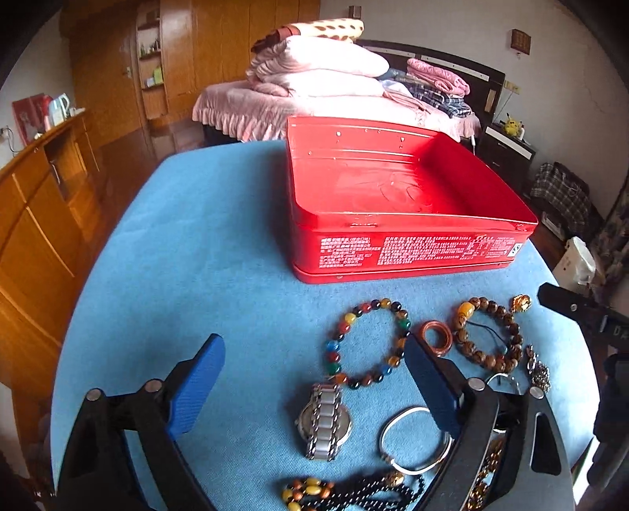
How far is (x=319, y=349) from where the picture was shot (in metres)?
0.154

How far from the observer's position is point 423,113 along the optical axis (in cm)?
107.0

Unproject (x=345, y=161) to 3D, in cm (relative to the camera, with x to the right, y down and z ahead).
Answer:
(4.5, -15.7, 33.1)

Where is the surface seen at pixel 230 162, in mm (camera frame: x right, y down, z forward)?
(-125, -157, 320)

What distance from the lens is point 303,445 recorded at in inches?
4.43

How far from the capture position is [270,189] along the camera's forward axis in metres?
0.273

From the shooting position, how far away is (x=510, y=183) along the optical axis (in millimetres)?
1446

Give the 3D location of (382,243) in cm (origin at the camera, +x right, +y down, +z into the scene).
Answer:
(4.6, -1.7, 16.0)

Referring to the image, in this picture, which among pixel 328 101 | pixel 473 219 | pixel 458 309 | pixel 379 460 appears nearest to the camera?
pixel 379 460

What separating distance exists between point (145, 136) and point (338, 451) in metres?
3.411

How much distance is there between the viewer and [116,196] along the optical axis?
4.049 ft

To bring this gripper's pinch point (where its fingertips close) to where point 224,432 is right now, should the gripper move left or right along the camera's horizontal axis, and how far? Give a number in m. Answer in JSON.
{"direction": "left", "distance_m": 0.054}

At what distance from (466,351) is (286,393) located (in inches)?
5.14

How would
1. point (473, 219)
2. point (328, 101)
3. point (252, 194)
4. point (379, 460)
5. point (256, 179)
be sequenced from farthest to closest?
1. point (328, 101)
2. point (256, 179)
3. point (252, 194)
4. point (473, 219)
5. point (379, 460)

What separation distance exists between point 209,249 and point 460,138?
202.9 cm

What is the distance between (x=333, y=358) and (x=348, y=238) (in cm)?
7.7

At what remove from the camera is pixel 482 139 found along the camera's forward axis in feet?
4.811

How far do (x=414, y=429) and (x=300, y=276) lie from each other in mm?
137

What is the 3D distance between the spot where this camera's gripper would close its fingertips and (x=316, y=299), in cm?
5.0

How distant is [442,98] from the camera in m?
1.176

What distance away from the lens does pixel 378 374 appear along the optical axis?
0.138 metres

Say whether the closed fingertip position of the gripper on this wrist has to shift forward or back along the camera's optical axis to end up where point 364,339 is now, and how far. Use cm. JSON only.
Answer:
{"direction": "forward", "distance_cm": 2.9}

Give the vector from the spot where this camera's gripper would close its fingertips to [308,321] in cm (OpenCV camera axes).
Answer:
(-0.4, 0.3, 3.6)

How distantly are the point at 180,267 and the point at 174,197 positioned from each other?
0.126m

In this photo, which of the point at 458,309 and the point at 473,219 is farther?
the point at 458,309

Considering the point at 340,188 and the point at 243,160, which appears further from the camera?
the point at 243,160
